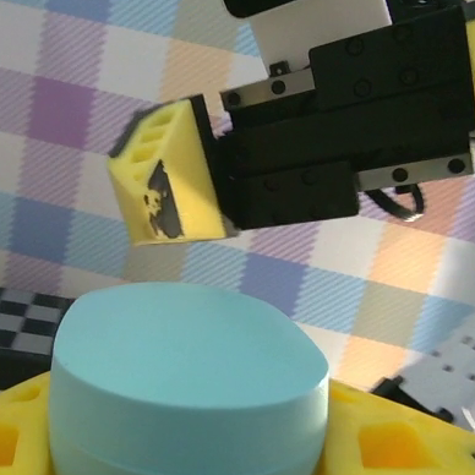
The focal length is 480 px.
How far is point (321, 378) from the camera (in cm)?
6.1
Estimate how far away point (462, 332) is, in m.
0.396
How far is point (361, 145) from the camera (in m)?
0.185
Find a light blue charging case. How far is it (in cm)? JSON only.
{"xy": [189, 399], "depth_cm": 5.2}
